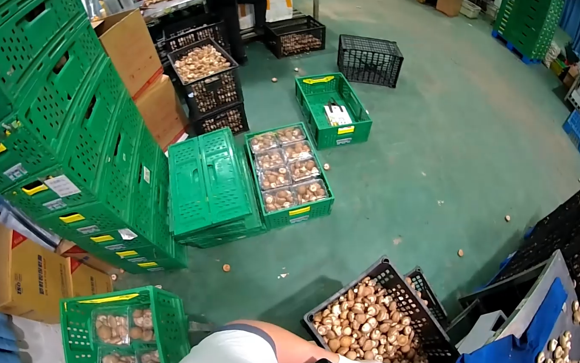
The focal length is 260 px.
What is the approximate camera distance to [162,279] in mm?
1310

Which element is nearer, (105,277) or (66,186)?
(66,186)

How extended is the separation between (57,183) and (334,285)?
1.33 metres

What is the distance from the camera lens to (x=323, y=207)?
4.735 feet

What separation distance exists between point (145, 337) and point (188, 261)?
76.1 centimetres

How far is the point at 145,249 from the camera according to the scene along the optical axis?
104.8 cm

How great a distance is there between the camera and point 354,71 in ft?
6.95

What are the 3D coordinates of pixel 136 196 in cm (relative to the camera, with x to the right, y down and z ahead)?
(-63.8, 5.4, 95.3)

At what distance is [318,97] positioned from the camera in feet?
6.44

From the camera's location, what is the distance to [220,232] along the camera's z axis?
122.8 cm

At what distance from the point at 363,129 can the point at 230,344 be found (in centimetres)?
167.9

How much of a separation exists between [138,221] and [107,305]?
1.235 feet

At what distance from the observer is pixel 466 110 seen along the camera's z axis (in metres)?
1.56

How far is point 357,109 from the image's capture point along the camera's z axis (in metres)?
1.81

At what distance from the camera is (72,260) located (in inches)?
38.52

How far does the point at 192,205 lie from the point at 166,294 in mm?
600

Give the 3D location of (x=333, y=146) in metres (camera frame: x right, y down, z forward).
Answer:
(0.302, -0.242, 1.789)

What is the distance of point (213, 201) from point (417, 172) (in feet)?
4.42

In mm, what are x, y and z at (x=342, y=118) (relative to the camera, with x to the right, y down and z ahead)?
(393, -472, 1887)

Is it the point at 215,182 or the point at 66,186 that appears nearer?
the point at 66,186
